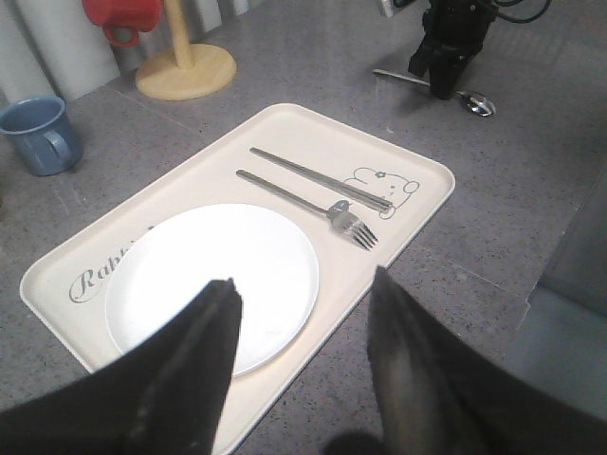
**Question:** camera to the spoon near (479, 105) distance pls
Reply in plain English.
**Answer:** Looking through the camera, the spoon near (479, 105) is about 596mm away.

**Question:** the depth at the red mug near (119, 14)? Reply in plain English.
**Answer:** The red mug near (119, 14) has a depth from the camera of 566mm.

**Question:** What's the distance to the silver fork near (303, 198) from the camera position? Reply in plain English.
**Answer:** Measured from the camera, the silver fork near (303, 198) is 498mm away.

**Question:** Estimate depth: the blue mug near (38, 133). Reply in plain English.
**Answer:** The blue mug near (38, 133) sits 507mm from the camera.

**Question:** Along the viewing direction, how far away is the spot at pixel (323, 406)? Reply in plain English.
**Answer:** The spot at pixel (323, 406) lies at roughly 344mm from the camera.

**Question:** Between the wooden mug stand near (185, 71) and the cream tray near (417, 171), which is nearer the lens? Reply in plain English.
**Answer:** Looking at the cream tray near (417, 171) and the wooden mug stand near (185, 71), what sits nearer the lens is the cream tray.

